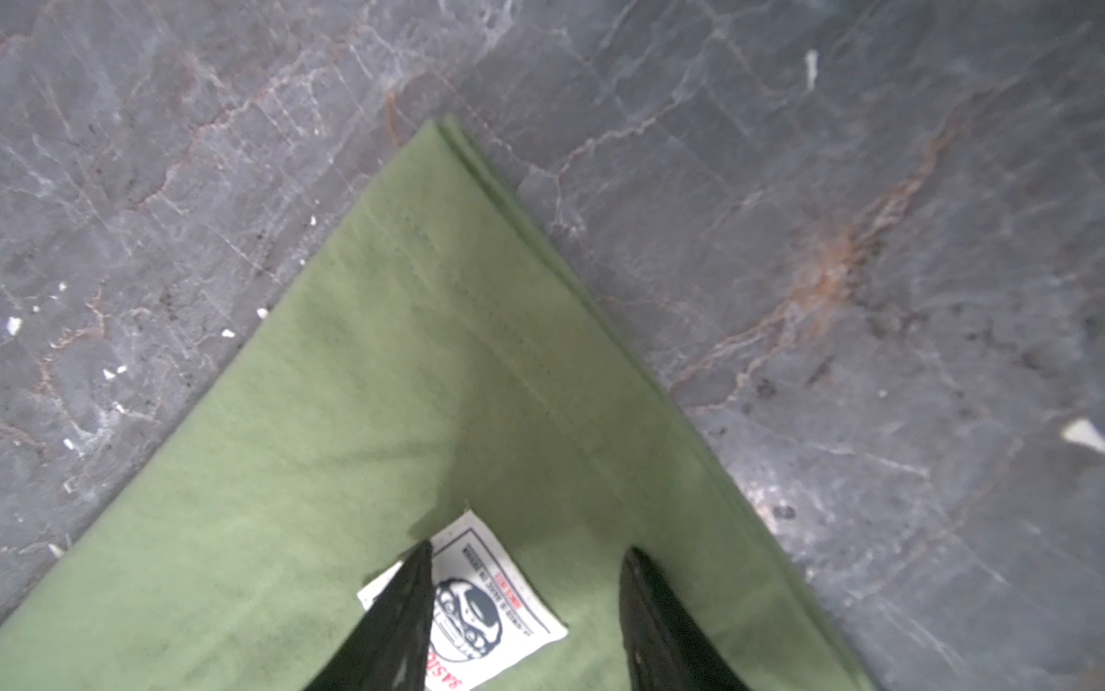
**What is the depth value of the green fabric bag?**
4 in.

